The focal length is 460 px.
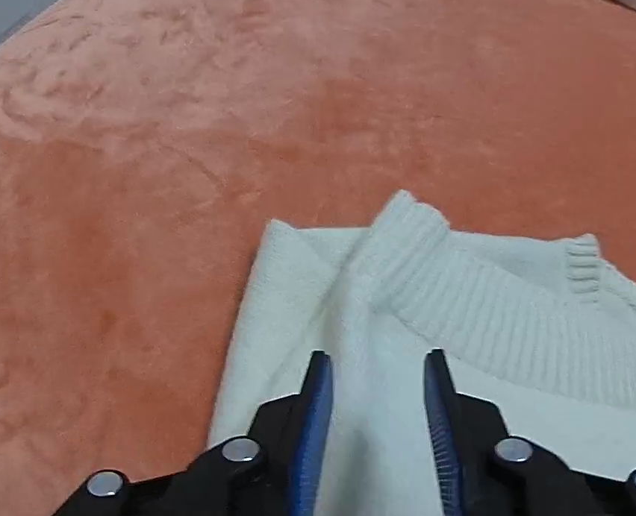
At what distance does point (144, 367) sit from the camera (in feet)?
0.654

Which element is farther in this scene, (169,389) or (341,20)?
(341,20)

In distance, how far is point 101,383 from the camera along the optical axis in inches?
7.50

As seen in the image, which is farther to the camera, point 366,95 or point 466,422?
point 366,95

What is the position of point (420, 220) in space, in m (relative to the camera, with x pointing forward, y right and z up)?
(0.231, 0.052, 0.019)

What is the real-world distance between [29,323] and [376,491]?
0.179 meters

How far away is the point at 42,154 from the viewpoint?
253 millimetres

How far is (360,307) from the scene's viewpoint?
0.650ft

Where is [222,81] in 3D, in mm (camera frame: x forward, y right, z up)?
(315, -72, 128)

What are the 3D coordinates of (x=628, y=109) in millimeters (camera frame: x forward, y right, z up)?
(419, 351, 170)

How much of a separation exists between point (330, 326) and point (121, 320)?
10.2cm

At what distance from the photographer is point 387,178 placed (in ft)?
0.957

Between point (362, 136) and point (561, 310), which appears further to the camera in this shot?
point (362, 136)

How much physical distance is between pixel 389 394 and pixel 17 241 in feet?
0.694

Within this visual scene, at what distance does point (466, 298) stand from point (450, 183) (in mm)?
105

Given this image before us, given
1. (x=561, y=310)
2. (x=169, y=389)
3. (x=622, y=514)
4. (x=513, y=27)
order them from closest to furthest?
(x=622, y=514), (x=169, y=389), (x=561, y=310), (x=513, y=27)

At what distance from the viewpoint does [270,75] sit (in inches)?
12.94

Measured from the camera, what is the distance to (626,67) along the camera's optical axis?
0.489 m

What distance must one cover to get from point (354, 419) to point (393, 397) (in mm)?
27

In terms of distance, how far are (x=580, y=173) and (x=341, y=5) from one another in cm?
28.1

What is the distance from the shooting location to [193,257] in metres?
0.235

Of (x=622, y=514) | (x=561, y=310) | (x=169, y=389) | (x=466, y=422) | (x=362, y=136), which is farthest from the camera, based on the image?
(x=362, y=136)

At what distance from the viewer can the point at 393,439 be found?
16.9 centimetres
